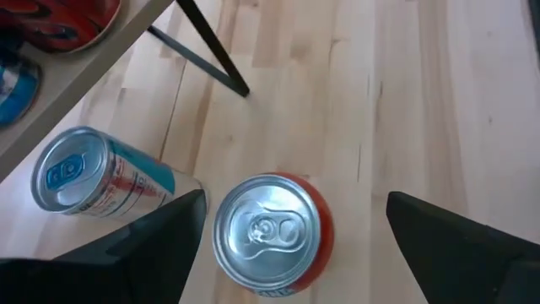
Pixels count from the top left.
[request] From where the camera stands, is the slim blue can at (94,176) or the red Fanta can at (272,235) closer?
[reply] red Fanta can
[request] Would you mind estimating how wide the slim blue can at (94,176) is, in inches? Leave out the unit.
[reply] 1.9
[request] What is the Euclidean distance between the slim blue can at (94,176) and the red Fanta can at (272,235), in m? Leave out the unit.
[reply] 0.103
